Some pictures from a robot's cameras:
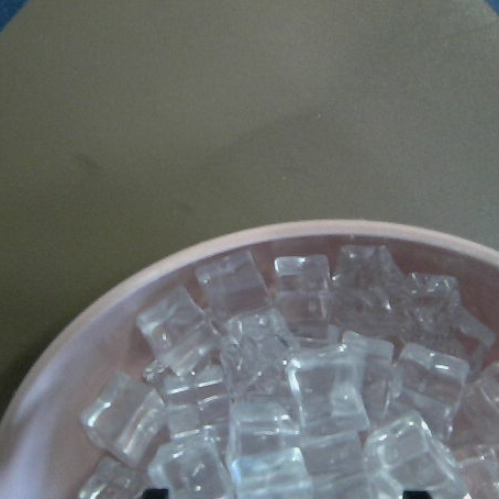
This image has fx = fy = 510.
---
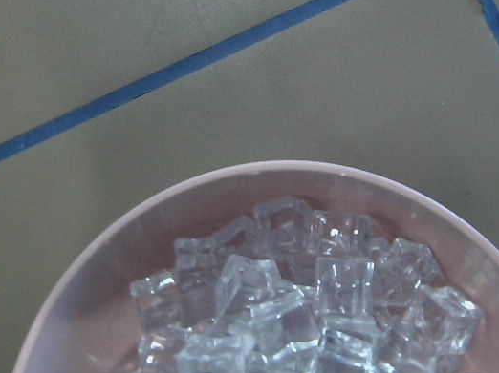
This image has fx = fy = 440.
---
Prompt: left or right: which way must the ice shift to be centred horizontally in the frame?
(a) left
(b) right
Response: a

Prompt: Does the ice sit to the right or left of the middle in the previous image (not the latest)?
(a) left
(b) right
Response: a

